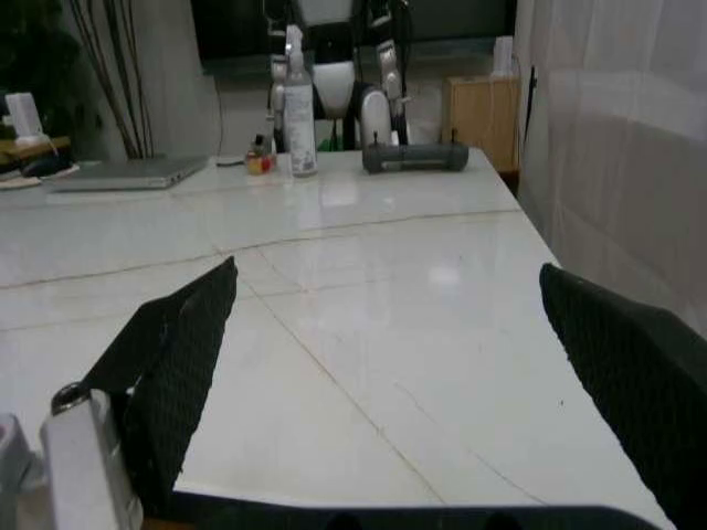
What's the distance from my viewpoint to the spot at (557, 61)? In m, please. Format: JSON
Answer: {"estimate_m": 1.581}
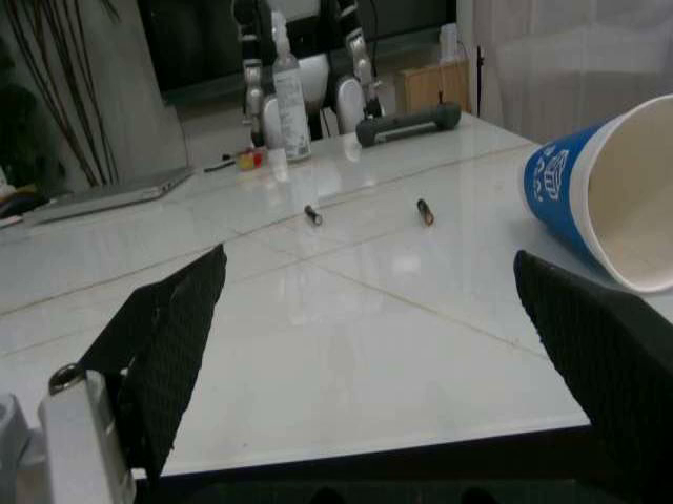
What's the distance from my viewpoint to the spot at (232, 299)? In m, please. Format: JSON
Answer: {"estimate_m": 0.310}
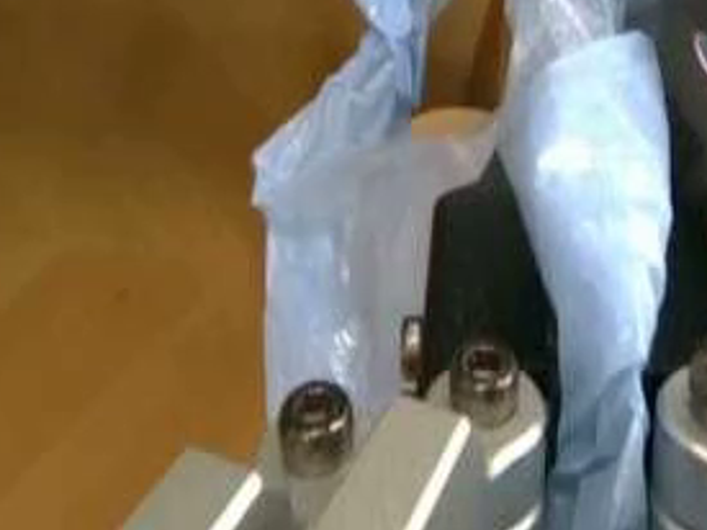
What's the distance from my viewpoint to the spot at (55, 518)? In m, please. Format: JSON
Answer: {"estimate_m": 0.847}
